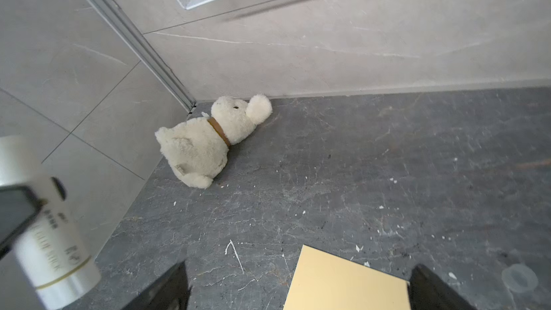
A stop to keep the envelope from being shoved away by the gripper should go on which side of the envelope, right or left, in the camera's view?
Right

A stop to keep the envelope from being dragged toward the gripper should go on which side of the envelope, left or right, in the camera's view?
Left

